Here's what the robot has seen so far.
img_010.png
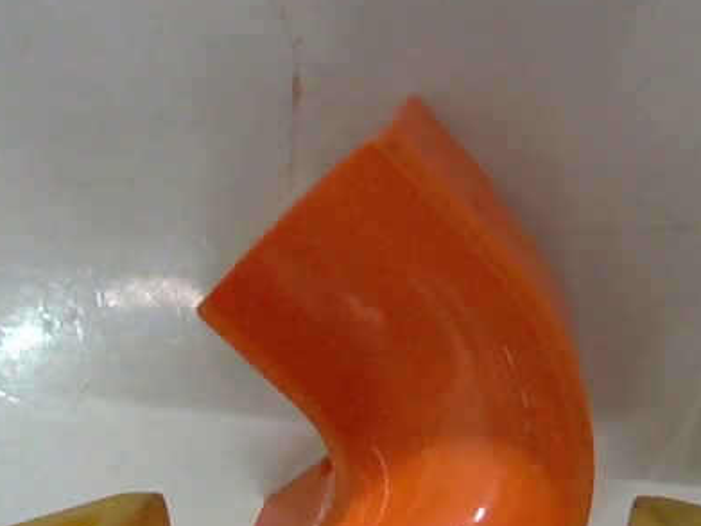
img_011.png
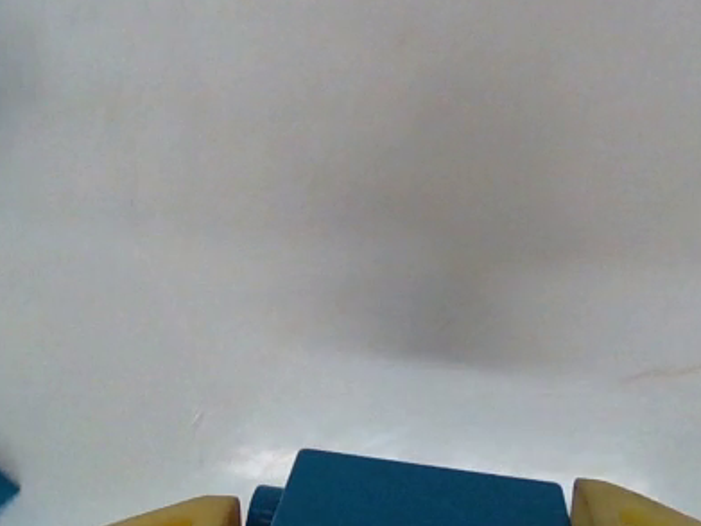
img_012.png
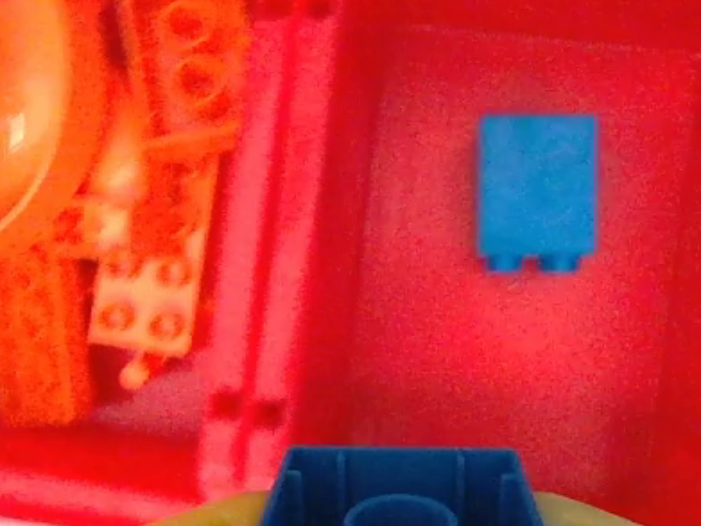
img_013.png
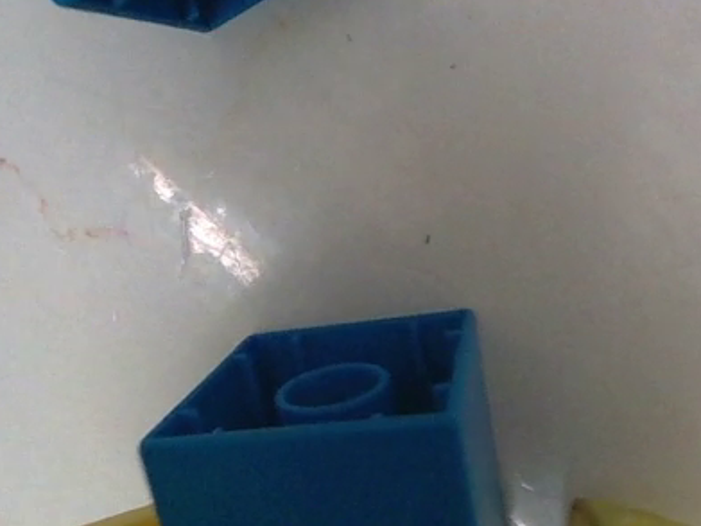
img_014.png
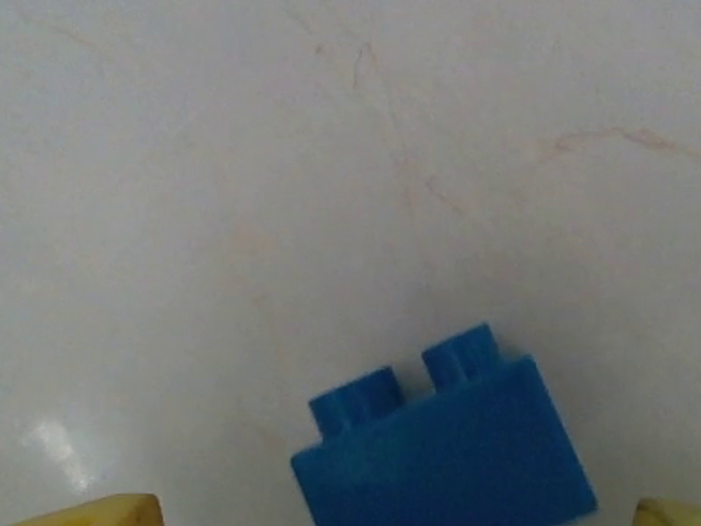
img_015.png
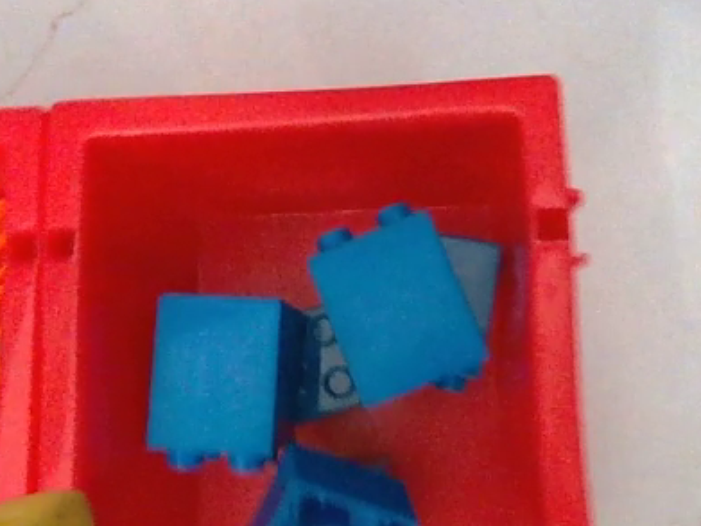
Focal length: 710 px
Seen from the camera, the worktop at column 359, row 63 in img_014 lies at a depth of 11.8 cm.
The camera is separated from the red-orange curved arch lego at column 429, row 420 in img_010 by 8.7 cm.
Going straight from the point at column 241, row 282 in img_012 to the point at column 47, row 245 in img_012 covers 8.3 cm.
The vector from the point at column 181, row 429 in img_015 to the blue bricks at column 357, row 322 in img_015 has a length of 5.0 cm.
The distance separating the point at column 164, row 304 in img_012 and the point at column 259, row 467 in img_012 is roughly 7.9 cm.
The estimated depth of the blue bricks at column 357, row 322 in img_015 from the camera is 16.9 cm.
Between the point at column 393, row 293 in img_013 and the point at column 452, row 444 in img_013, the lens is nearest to the point at column 452, row 444 in img_013.
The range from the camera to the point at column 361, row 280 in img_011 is 15.0 cm.
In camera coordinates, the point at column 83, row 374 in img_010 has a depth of 11.2 cm.
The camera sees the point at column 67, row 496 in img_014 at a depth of 12.3 cm.
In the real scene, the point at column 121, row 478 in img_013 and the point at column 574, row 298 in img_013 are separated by 7.2 cm, point to point.
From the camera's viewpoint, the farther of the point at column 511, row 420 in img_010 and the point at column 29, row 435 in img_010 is the point at column 29, row 435 in img_010.
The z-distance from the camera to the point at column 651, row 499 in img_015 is 21.1 cm.
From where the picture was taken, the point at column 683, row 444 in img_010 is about 9.7 cm away.
